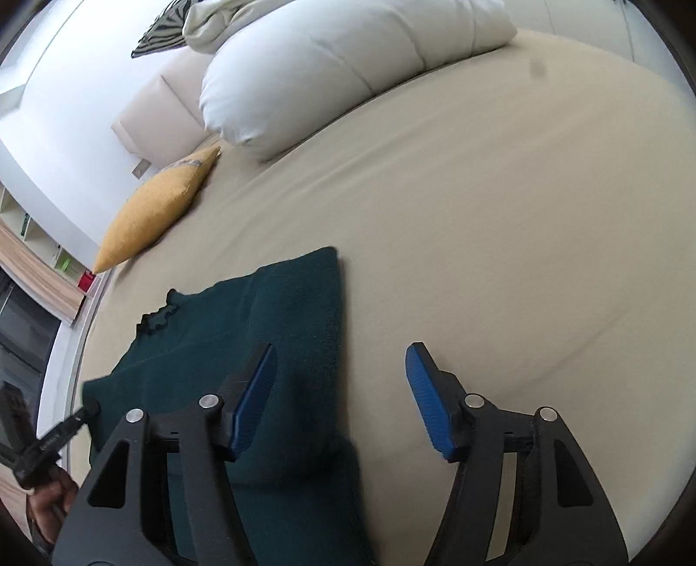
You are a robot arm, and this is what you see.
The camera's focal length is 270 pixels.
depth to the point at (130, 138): 1298 mm
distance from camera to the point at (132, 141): 1317 mm
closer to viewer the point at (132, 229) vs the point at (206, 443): the point at (206, 443)
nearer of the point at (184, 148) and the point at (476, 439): the point at (476, 439)
